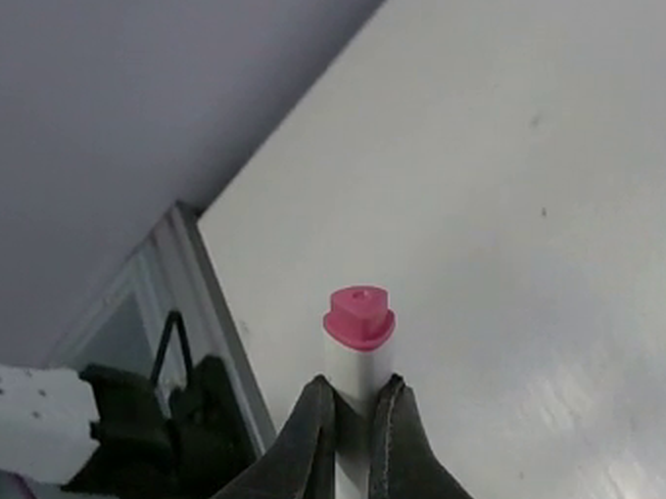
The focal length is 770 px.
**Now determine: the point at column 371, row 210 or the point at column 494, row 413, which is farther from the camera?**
The point at column 371, row 210.

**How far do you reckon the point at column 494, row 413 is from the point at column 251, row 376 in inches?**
9.8 inches.

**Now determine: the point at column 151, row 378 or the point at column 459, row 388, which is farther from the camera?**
The point at column 151, row 378.

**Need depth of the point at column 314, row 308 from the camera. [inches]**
24.8 inches.

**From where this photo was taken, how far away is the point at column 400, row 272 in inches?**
22.7 inches.

